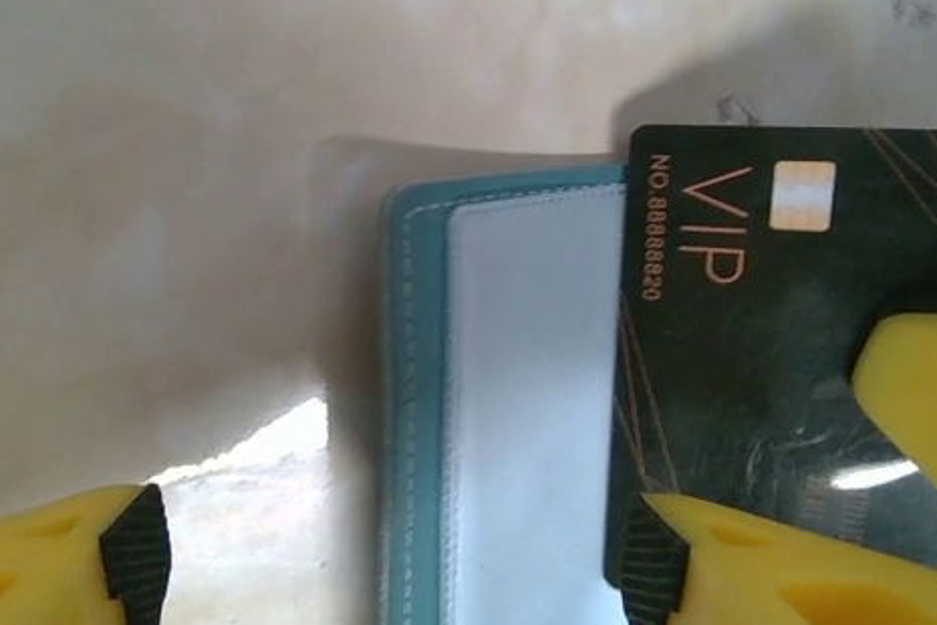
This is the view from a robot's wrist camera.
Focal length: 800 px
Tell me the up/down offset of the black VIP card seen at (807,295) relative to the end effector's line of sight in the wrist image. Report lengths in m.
Up 0.008 metres.
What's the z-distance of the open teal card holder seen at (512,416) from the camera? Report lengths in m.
~0.130 metres.
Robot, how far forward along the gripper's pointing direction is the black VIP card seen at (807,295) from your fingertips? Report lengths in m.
~0.042 metres.
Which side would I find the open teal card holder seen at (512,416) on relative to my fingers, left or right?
Right.
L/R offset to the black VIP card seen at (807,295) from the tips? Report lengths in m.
Right 0.066 metres.
